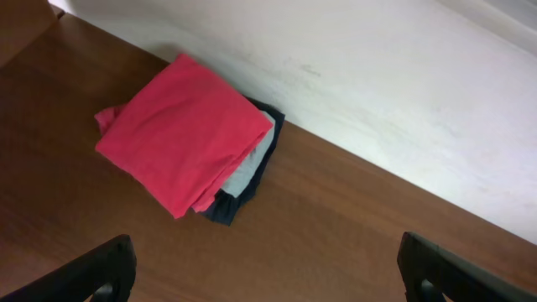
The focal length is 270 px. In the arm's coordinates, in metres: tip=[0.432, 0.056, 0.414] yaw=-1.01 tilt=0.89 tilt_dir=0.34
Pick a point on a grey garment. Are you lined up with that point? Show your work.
Grey garment: at (237, 181)
Where the gripper would land if it went straight down: (202, 264)
Gap right in the image ~ 0.043 m
Gap up in the image ~ 0.132 m
Image right, in the arm's axes = (cos(yaw), sin(yaw)) = (cos(-1.01), sin(-1.01)) = (0.532, -0.847)
Image up, in the arm's axes = (-sin(yaw), cos(yaw)) = (0.847, 0.532)
Move = gap right * image right + gap up * image up = 0.043 * (0.532, -0.847) + 0.132 * (0.847, 0.532) = (0.135, 0.034) m
Target = tip + move = (0.432, 0.056) + (0.135, 0.034) = (0.567, 0.090) m
Distance to move = sqrt(0.135**2 + 0.034**2) = 0.139 m
Lined up (within 0.02 m)? 0.139 >= 0.02, so no
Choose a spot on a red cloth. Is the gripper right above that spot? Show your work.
Red cloth: at (181, 137)
Where the gripper would land if it went straight down: (202, 264)
Gap right in the image ~ -0.058 m
Gap up in the image ~ 0.191 m
Image right, in the arm's axes = (cos(yaw), sin(yaw)) = (cos(-1.01), sin(-1.01)) = (0.532, -0.847)
Image up, in the arm's axes = (-sin(yaw), cos(yaw)) = (0.847, 0.532)
Move = gap right * image right + gap up * image up = -0.058 * (0.532, -0.847) + 0.191 * (0.847, 0.532) = (0.131, 0.151) m
Target = tip + move = (0.432, 0.056) + (0.131, 0.151) = (0.563, 0.207) m
Distance to move = sqrt(0.131**2 + 0.151**2) = 0.200 m
Lined up (within 0.02 m)? 0.200 >= 0.02, so no
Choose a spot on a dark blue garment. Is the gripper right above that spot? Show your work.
Dark blue garment: at (221, 212)
Where the gripper would land if it went straight down: (202, 264)
Gap right in the image ~ 0.022 m
Gap up in the image ~ 0.086 m
Image right, in the arm's axes = (cos(yaw), sin(yaw)) = (cos(-1.01), sin(-1.01)) = (0.532, -0.847)
Image up, in the arm's axes = (-sin(yaw), cos(yaw)) = (0.847, 0.532)
Move = gap right * image right + gap up * image up = 0.022 * (0.532, -0.847) + 0.086 * (0.847, 0.532) = (0.085, 0.027) m
Target = tip + move = (0.432, 0.056) + (0.085, 0.027) = (0.517, 0.083) m
Distance to move = sqrt(0.085**2 + 0.027**2) = 0.089 m
Lined up (within 0.02 m)? 0.089 >= 0.02, so no
